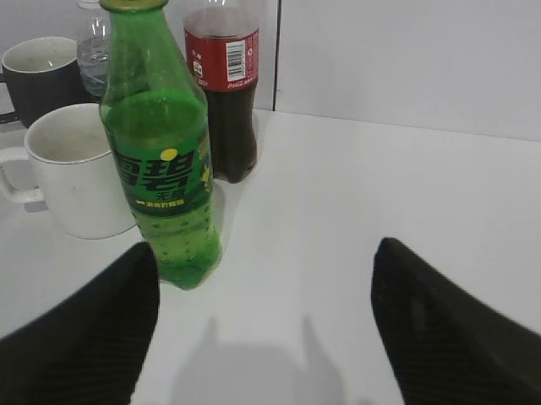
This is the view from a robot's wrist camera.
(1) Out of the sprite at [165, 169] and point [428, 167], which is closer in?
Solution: the sprite at [165, 169]
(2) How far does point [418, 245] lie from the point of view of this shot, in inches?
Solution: 14.5in
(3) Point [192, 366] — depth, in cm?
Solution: 28.5cm
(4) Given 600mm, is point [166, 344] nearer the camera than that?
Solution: yes
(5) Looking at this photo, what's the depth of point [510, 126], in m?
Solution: 0.477m
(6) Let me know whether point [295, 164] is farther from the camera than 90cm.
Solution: no
